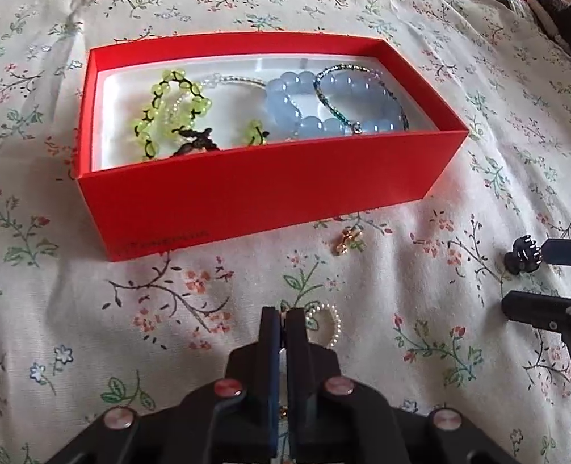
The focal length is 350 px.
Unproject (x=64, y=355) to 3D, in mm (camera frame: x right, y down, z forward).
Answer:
(-90, 51, 116)

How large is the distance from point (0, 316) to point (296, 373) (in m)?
0.130

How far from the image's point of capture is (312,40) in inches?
7.24

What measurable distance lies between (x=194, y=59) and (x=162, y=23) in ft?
0.410

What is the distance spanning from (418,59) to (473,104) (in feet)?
0.226

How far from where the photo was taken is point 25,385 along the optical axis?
0.103m

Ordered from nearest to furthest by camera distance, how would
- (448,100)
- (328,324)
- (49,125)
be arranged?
(328,324) < (49,125) < (448,100)

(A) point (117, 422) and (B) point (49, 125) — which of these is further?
(B) point (49, 125)

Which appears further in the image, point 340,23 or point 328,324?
point 340,23

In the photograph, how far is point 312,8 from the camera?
0.302 m

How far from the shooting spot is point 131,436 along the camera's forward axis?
2.36 inches

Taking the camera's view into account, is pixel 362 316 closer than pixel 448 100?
Yes

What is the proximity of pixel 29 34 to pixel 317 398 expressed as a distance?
351 mm

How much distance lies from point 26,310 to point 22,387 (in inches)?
1.33

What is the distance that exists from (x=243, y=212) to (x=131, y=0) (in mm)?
254

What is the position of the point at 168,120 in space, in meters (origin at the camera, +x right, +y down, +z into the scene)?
(-0.052, -0.049, 0.143)

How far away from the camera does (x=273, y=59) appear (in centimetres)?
18.1

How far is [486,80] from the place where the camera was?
12.32 inches

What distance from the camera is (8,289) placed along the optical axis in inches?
4.65

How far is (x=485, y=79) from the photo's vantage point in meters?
0.311

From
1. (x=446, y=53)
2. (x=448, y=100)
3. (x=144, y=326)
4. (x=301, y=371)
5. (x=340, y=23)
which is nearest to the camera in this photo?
(x=301, y=371)

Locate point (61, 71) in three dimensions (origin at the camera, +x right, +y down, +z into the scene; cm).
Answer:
(-15.9, -11.4, 19.1)

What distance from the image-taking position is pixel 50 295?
125mm
